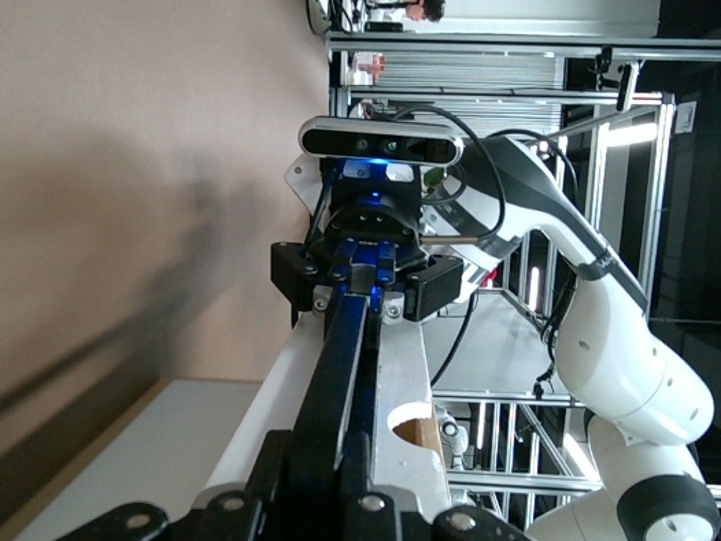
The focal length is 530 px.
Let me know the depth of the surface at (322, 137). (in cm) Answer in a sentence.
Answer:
The camera is separated from the surface at (322, 137) by 34.0 cm.
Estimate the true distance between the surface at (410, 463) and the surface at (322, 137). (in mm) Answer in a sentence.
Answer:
Measured in 3D, the distance from the surface at (410, 463) to the surface at (322, 137) is 223 mm.
